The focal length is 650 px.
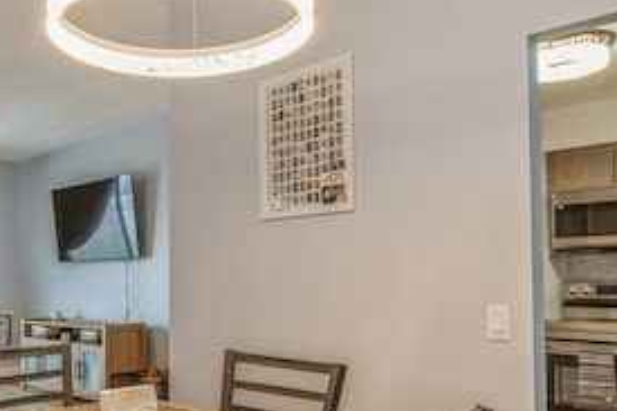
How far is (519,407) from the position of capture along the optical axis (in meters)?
2.26

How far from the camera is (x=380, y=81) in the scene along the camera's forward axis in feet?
8.71

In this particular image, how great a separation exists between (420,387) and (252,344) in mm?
796

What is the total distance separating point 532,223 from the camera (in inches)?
90.5

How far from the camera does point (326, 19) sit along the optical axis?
285 cm

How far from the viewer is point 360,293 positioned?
103 inches

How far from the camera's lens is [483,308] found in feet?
7.74

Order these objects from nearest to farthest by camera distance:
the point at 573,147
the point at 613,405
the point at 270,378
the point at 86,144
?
the point at 270,378 < the point at 613,405 < the point at 573,147 < the point at 86,144

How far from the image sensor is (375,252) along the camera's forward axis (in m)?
2.60

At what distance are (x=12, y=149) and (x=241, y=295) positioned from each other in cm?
456

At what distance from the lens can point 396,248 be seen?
8.38ft

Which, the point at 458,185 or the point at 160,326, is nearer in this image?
the point at 458,185

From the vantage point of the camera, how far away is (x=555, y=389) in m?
4.57

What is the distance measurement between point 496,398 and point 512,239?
529 millimetres

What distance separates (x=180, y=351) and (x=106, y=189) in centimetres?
299

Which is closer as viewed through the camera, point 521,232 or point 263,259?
point 521,232

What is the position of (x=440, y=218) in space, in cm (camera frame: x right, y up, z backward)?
(44, -6, -247)

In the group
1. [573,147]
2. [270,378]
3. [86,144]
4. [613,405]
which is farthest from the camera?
[86,144]

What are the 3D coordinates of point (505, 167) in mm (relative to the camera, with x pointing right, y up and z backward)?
(615, 114, -2353)

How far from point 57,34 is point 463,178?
1.46m

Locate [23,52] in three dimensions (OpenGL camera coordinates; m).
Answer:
(-1.78, 0.97, -3.87)

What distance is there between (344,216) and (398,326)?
0.48 metres
